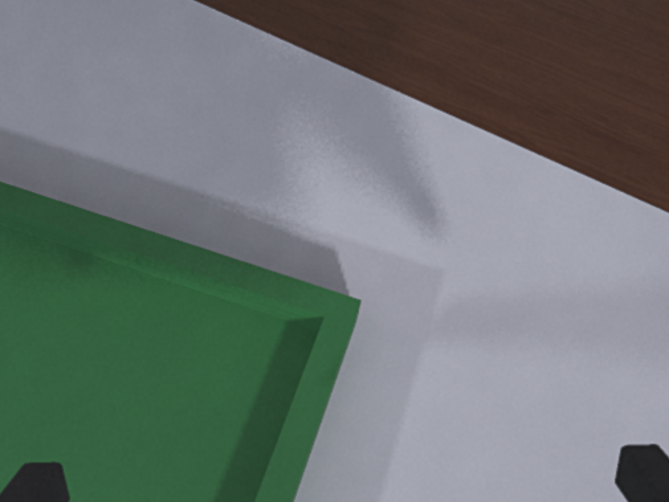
In camera coordinates, the point at [327, 372] has a depth of 141 millimeters.
From the camera's viewpoint, the farther of the point at [212, 137] and the point at [297, 423] is the point at [212, 137].
The camera sees the point at [174, 449] at a depth of 141 millimeters.
The camera sees the point at [27, 342] at a depth of 153 millimeters.
Looking through the camera, the point at [24, 105] is about 196 millimeters away.
A straight line from the point at [297, 423] to the point at [107, 456] would be 49 millimeters long.
From the viewpoint of this photo, the point at [107, 456] is 140 millimeters away.
